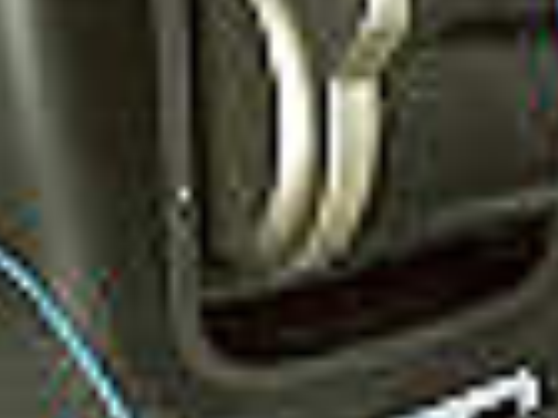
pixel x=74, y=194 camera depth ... 12.2in
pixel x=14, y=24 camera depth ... 11.7in
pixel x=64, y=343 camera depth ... 12.3in
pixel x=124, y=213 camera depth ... 12.1in
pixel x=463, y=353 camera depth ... 16.6in
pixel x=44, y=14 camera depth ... 11.7in
